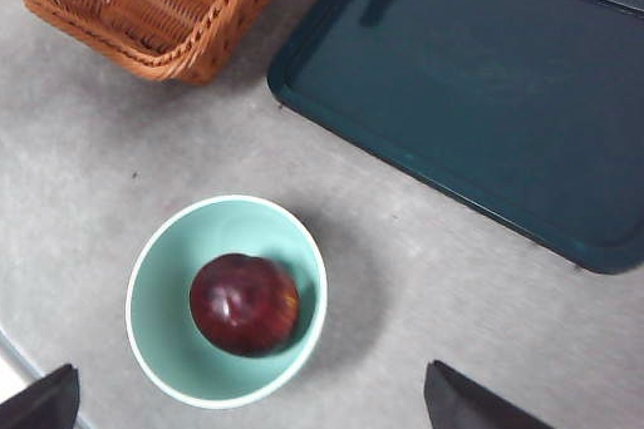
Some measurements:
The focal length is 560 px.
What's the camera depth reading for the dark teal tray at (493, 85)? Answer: Its depth is about 35.4 cm.
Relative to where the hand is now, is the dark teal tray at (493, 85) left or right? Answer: Right for the dark teal tray at (493, 85).
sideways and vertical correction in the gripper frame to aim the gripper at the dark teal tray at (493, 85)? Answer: Go 15.0 cm to the right and 3.7 cm up.
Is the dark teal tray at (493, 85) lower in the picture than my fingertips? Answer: No.
